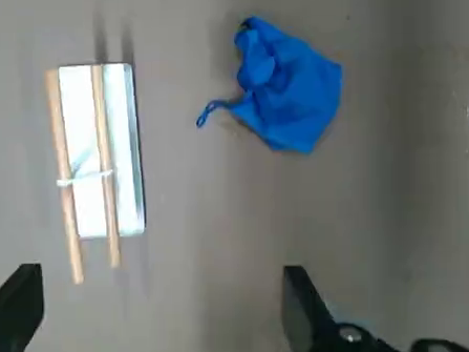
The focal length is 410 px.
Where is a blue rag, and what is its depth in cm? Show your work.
Location: (291, 85)
Opposite edges: (237, 76), (331, 119)
Size in pixels = √((331 - 237)² + (119 - 76)²) = 103 px
Physical size ≈ 13.8 cm
Depth = focal length × physical size / size in pixels = 410 × 13.8 / 103 = 54.9 cm
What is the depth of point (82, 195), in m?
0.548
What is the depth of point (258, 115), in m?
0.535
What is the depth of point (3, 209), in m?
0.573
